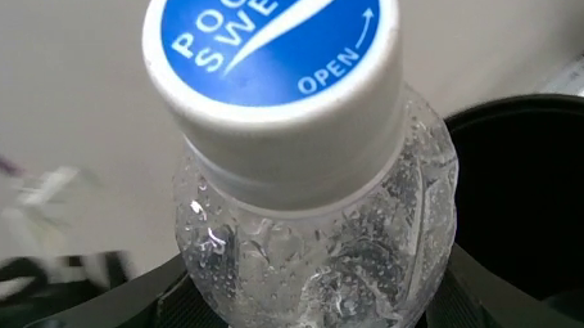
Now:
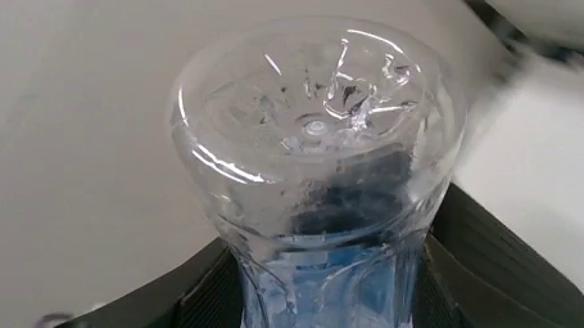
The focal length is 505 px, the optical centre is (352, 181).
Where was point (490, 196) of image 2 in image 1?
hidden
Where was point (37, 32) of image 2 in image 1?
out of view
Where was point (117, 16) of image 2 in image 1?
out of view
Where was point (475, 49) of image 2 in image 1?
[569, 13]
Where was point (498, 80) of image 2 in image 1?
out of view
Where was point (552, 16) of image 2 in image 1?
out of view
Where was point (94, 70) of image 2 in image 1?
out of view
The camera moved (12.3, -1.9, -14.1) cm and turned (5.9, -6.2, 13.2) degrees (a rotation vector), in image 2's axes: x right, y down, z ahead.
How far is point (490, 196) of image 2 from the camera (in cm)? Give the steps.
In image 1: hidden, so can't triangulate
Depth by eye ≈ 70.5 cm
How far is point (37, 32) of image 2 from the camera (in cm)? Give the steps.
In image 1: out of view, so can't triangulate
Depth by eye ≈ 57.1 cm
